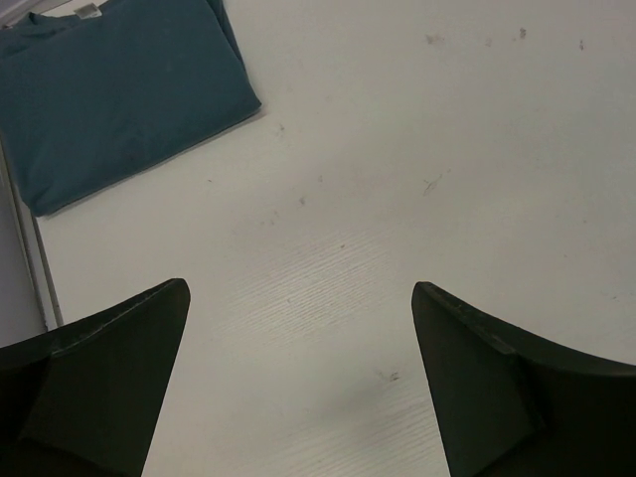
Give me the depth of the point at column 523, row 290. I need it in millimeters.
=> Around 358 mm
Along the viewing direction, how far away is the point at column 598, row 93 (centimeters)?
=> Around 39.0 cm
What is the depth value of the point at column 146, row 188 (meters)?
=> Around 0.421 m
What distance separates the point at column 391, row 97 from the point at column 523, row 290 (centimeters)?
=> Around 23.5 cm
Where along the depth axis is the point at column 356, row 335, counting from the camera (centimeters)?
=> Around 36.4 cm
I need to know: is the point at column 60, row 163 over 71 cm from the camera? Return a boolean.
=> False
